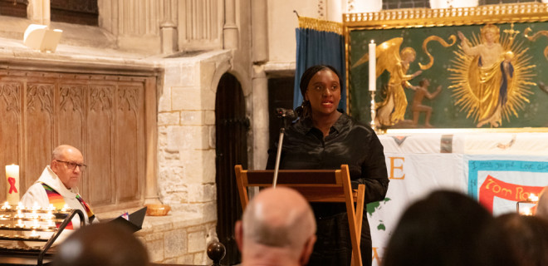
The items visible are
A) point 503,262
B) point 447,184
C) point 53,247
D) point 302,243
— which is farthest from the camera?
point 447,184

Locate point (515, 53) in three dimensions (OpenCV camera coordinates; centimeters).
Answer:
(224, -74, 732)

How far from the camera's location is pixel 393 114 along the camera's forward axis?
7641mm

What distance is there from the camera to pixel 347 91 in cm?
763

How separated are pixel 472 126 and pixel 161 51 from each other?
10.7ft

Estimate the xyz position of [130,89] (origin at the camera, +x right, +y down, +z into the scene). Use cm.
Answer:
(-140, -43, 771)

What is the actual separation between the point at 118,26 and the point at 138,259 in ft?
23.0

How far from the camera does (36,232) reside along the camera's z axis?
4.06 meters

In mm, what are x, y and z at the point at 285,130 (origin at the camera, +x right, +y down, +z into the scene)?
(51, -13, 3609)

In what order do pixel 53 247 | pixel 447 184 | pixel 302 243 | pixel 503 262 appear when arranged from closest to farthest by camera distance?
pixel 503 262
pixel 302 243
pixel 53 247
pixel 447 184

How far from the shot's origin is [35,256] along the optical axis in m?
3.50

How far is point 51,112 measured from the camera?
688cm

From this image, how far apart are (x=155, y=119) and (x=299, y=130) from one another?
4539 mm

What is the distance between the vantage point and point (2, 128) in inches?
255

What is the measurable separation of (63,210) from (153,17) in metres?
4.70

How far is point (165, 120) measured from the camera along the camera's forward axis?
26.1 feet

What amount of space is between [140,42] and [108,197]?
1.69 m

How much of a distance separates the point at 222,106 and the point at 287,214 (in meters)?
6.85

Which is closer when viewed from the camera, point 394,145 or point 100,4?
point 394,145

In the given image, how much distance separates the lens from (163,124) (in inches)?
313

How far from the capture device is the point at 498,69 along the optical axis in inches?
291

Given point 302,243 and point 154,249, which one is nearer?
point 302,243
